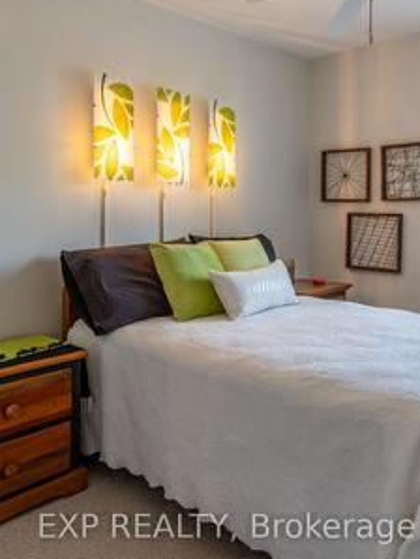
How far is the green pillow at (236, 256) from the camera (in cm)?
315.8
